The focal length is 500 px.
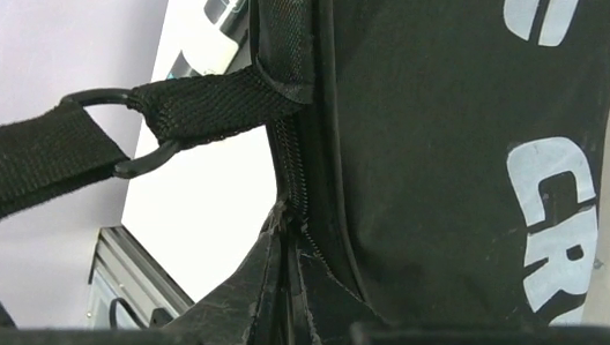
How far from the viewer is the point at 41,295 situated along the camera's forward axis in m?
0.682

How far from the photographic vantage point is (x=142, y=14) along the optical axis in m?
0.607

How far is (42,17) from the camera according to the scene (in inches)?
21.04

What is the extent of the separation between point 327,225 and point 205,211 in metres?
0.401

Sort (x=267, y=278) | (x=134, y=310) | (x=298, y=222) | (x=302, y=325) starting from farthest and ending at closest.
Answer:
(x=134, y=310) > (x=298, y=222) > (x=267, y=278) > (x=302, y=325)

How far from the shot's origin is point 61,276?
2.276 ft

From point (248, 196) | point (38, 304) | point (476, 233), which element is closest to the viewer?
point (476, 233)

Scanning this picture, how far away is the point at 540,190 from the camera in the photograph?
209mm

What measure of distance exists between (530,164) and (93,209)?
616 mm

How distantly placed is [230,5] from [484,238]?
0.299 m

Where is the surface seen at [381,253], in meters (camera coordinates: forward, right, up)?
(0.158, 0.024, -0.025)

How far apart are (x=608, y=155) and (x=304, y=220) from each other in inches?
7.86

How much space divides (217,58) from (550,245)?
0.304 m

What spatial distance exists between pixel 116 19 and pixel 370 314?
59.1 centimetres

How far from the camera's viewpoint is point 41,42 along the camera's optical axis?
1.778 ft

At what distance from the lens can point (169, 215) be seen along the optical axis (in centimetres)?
57.5

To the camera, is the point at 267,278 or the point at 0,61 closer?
the point at 267,278

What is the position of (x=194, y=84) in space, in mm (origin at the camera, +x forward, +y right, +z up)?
(110, -24, 19)

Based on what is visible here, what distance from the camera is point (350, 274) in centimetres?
14.4

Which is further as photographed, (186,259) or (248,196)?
(186,259)

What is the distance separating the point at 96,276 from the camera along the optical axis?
706mm

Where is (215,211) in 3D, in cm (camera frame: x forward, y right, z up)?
(50.8, -9.1, -4.0)

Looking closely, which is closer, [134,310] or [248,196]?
[248,196]
